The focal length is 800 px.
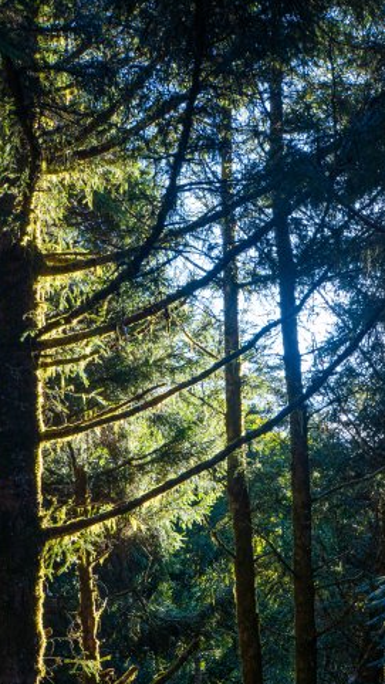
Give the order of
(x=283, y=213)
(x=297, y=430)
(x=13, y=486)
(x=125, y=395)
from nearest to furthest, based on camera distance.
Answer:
1. (x=283, y=213)
2. (x=13, y=486)
3. (x=297, y=430)
4. (x=125, y=395)

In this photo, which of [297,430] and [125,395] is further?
[125,395]

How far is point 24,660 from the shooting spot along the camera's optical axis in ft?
18.6

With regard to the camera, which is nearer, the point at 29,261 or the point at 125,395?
the point at 29,261

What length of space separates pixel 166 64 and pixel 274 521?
11811mm

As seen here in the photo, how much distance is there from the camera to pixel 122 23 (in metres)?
4.99

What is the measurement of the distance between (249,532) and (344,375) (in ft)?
9.55

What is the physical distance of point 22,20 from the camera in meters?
5.16

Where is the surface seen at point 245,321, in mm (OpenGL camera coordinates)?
(713, 278, -10878)

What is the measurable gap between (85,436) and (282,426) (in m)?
2.12

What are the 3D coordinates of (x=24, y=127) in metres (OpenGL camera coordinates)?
(-1.11, 1.42, -5.31)

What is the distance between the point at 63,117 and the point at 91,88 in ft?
1.17

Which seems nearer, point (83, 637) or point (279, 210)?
point (279, 210)

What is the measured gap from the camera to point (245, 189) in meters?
5.20

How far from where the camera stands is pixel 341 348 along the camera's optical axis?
7.27 metres

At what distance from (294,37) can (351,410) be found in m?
5.48

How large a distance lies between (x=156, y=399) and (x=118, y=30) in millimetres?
2580

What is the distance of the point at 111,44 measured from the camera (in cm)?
514

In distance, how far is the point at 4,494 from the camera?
601cm

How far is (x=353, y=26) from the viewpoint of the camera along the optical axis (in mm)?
5245

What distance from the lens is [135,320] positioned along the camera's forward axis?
5.84 m

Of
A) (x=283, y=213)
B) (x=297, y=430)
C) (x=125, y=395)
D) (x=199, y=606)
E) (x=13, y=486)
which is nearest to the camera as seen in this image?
(x=283, y=213)

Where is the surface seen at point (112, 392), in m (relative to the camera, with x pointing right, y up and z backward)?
(-1.04, -0.66, -10.41)
